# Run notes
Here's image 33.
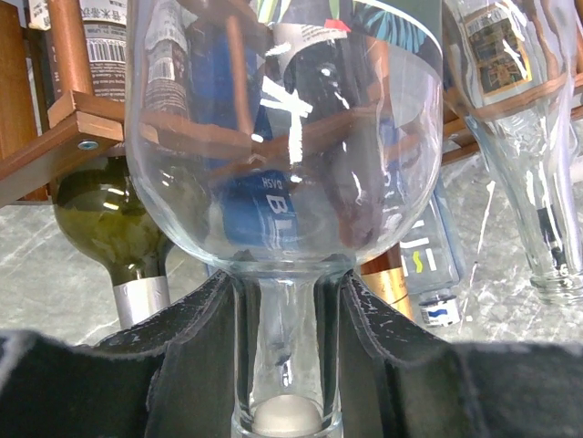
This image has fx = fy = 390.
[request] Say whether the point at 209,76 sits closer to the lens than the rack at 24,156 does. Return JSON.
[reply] {"result": true}
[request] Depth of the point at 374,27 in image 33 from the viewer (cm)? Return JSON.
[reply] {"result_cm": 8.3}
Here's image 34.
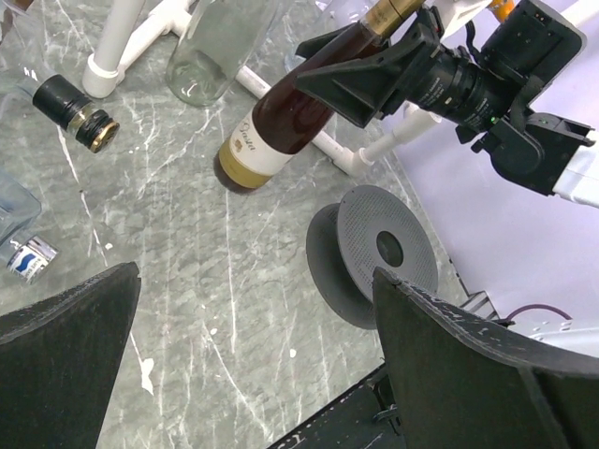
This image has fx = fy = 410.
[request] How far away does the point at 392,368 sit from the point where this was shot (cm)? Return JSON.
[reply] {"result_cm": 12.7}
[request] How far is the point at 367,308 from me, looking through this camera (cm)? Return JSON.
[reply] {"result_cm": 58.7}
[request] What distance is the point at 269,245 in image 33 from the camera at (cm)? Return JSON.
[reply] {"result_cm": 9.7}
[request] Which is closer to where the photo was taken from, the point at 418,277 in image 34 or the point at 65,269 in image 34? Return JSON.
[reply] {"result": "point at 65,269 in image 34"}
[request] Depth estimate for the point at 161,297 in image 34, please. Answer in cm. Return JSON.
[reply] {"result_cm": 41.3}
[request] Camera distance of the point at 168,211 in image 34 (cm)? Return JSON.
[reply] {"result_cm": 45.8}
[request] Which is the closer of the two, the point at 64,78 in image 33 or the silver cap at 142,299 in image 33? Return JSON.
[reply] {"result": "point at 64,78 in image 33"}
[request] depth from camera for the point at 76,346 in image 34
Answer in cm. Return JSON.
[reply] {"result_cm": 9.8}
